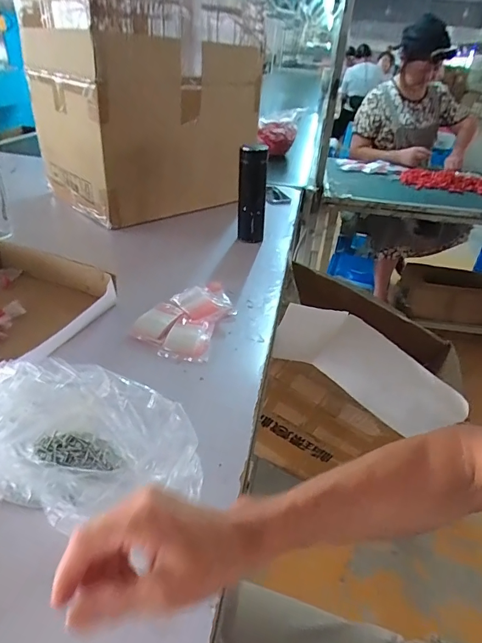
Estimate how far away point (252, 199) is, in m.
0.94
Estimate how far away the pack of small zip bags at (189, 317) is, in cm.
71.3
